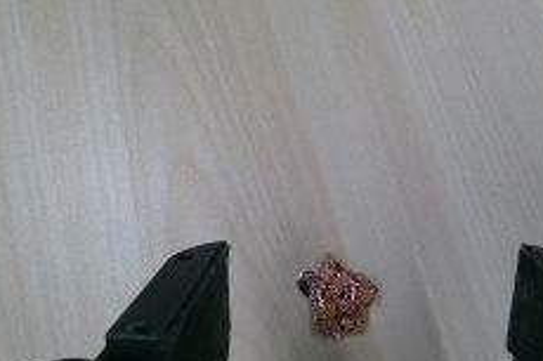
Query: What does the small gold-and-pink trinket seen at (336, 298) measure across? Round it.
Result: About 2 centimetres across.
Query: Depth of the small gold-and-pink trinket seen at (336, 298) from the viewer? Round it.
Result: I'd say 14 centimetres.
